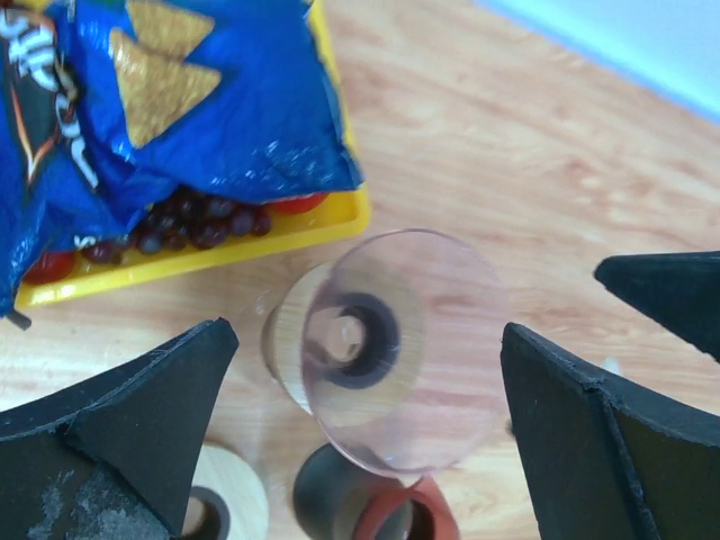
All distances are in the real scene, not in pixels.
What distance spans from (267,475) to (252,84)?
30.5cm

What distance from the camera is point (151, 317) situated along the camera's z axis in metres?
0.379

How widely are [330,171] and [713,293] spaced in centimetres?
19.5

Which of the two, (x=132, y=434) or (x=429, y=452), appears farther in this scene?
(x=429, y=452)

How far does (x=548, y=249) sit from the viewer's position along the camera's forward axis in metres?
0.557

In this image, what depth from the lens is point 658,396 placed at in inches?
3.51

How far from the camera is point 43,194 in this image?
0.833 ft

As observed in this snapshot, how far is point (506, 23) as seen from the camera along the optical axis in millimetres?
559

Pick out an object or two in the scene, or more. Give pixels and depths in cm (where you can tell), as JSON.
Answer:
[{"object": "blue snack bag", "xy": [161, 113], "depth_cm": 29.5}, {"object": "dripper", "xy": [403, 349]}]

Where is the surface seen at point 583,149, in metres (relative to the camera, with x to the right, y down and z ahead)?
(0.275, -0.149, 0.594)

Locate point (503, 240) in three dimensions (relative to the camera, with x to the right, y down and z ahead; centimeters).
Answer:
(15.7, -3.3, 53.0)

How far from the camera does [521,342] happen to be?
0.130 meters

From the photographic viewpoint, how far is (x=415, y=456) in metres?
0.228

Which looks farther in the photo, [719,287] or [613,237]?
[613,237]

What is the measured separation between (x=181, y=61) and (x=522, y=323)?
0.415m

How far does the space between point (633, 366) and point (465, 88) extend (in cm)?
40.0

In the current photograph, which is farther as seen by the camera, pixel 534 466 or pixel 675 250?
pixel 675 250

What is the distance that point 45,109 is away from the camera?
0.845ft
